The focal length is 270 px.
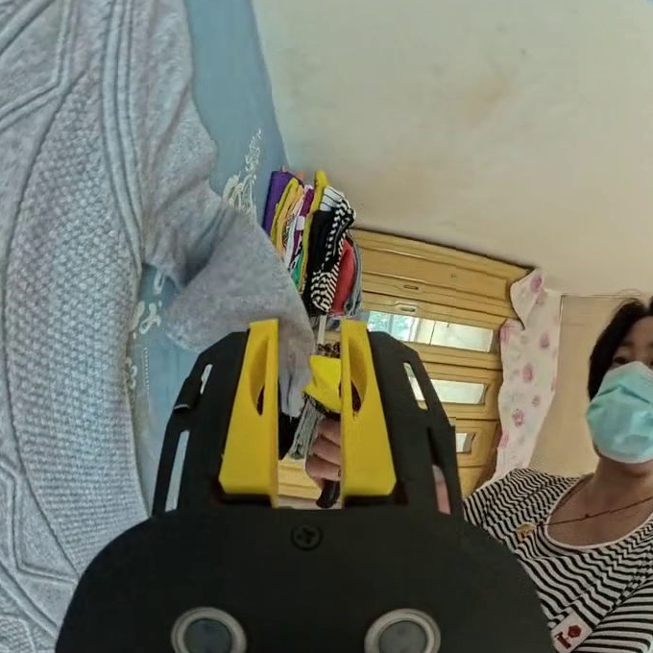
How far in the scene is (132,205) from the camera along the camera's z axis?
0.16 m

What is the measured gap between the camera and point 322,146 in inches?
28.25

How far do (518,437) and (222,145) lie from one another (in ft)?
7.38

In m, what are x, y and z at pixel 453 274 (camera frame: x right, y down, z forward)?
(0.791, -0.324, 1.559)

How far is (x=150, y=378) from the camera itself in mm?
248

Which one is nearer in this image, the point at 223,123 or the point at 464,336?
the point at 223,123

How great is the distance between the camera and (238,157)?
0.40 meters

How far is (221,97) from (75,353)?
0.36m

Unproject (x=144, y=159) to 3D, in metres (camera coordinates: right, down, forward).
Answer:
(-0.138, -0.130, 0.155)

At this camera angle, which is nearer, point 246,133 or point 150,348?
point 150,348

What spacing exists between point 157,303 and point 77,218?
0.493ft

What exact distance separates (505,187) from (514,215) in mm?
257

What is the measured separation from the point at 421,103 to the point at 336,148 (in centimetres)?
31.6

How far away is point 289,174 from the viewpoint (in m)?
0.67

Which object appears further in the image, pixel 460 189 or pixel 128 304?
pixel 460 189

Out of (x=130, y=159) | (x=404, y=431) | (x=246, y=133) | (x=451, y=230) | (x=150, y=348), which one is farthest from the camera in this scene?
(x=451, y=230)

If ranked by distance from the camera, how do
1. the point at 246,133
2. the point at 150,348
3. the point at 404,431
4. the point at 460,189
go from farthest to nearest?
the point at 460,189 > the point at 246,133 > the point at 150,348 > the point at 404,431

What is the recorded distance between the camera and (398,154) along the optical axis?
712mm

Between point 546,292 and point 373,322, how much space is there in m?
1.34

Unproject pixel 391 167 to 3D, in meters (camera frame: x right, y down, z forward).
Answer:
(0.222, -0.527, 0.798)

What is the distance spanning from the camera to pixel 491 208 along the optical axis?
0.94 meters

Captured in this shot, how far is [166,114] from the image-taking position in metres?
0.16

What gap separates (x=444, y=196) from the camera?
3.071ft
